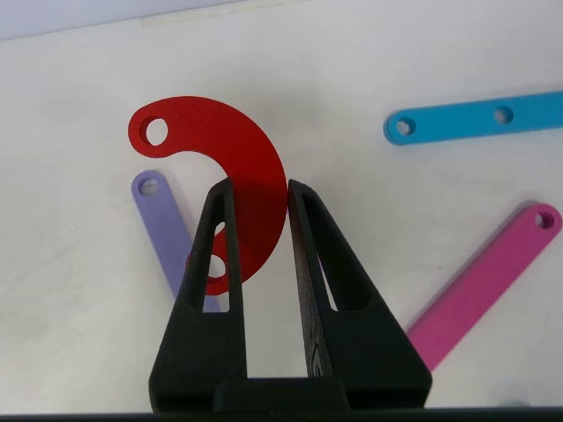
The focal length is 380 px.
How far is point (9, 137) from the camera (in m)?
0.212
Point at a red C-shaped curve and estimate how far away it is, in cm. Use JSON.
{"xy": [227, 140], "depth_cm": 13.5}
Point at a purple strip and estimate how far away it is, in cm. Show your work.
Location: (159, 217)
Edge pixels: (150, 237), (184, 223)
Span in the image = √((184 - 150)² + (237 - 223)²) = 37 px
Physical span ≈ 1.9 cm
Distance = focal length · physical span / span in the image = 380 · 1.9 / 37 = 19.5 cm
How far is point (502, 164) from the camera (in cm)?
19.8
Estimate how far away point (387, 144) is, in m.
0.202
